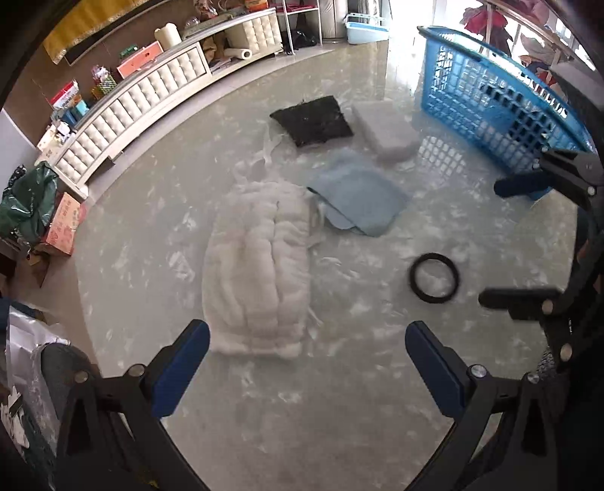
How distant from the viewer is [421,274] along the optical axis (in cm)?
17.8

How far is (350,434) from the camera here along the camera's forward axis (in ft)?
0.45

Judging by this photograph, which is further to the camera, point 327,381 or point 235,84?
point 235,84

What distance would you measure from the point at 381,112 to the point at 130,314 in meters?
0.37

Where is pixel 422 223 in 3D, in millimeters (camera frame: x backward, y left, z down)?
(-194, -109, -28)

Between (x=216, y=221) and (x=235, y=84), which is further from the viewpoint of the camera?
(x=235, y=84)

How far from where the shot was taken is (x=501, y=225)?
0.602 feet

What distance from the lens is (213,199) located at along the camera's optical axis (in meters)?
0.23

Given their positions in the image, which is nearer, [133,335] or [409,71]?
[133,335]

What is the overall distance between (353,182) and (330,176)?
0.02 meters

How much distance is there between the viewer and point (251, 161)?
24.2 cm

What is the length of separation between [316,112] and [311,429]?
1.095ft

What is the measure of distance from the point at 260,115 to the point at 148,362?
0.33 meters

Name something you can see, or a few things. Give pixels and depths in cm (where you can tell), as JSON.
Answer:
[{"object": "blue plastic basket", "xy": [498, 106]}, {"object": "black elastic ring", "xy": [434, 278]}, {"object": "round marbled table", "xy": [302, 416], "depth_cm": 14.6}, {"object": "grey sponge block", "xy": [385, 130], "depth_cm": 22.5}, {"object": "folded light blue cloth", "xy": [359, 196], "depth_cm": 20.6}]

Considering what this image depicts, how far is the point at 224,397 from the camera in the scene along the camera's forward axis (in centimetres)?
15.5

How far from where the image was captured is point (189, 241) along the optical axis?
21.2 centimetres

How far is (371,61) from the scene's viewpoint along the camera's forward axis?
331 mm

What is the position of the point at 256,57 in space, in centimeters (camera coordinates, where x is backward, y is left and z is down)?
(-112.8, 33.5, -133.0)
